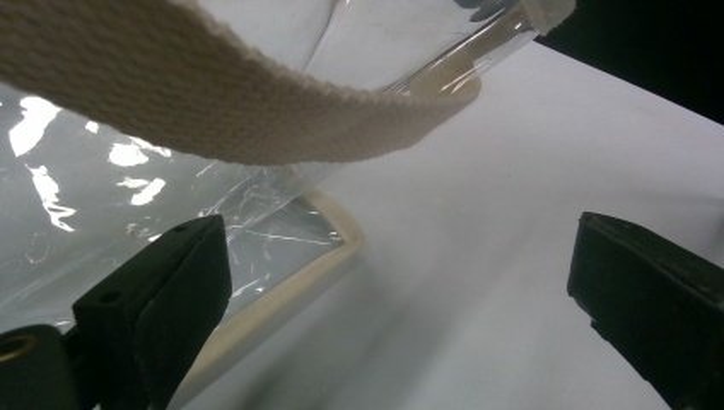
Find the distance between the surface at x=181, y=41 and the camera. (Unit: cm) 3.8 cm from the camera.
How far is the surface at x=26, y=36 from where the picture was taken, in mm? 38 mm or so.
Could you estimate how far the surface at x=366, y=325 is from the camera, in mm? The depth is 160 mm.
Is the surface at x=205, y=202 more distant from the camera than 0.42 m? No
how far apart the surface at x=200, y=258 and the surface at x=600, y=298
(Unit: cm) They're about 8.5 cm apart.
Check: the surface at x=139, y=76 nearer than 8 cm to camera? Yes
